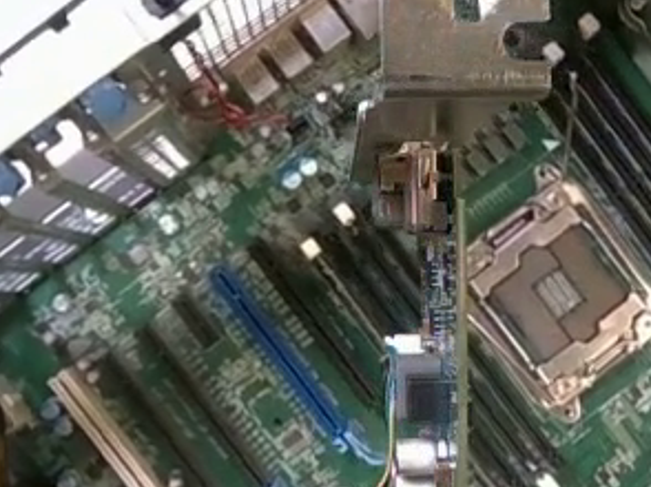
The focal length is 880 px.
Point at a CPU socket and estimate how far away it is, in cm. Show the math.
Pixel: (563, 299)
Edge pixels: (500, 223), (614, 365)
Size in the image = sqrt((614 - 500)**2 + (365 - 223)**2) = 182 px
Actual size ~ 8.1 cm
Depth = focal length * actual size / size in the image = 880 * 8.1 / 182 = 39.2 cm
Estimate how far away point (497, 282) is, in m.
0.386
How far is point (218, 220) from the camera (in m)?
0.387
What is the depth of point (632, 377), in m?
0.395
